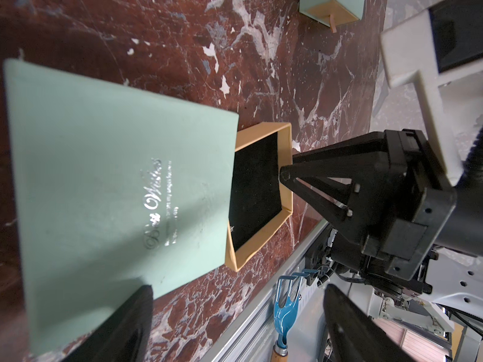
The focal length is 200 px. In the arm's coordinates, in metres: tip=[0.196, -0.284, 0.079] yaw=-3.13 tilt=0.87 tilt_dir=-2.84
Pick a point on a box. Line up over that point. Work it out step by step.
Box: at (257, 239)
Going straight down, the gripper lands at: (195, 265)
Error right in the image: about 0.076 m
Error up in the image: about -0.021 m (measured in the arm's xy plane; from this camera angle, the point appears above the landing spot)
Image right, in the arm's axes = (cos(yaw), sin(yaw)) = (cos(-3.13), sin(-3.13)) = (-1.000, -0.012)
Image up, in the arm's axes = (-sin(yaw), cos(yaw)) = (0.012, -1.000)
Move = error right * image right + error up * image up = 0.076 * (-1.000, -0.012) + (-0.021) * (0.012, -1.000) = (-0.076, 0.020) m
New position = tip + move = (0.196, -0.284) + (-0.076, 0.020) = (0.120, -0.264) m
Distance to move = sqrt((-0.076)^2 + 0.020^2) = 0.079 m
Lined up before moving (within 0.02 m)? 0.079 >= 0.02, so no
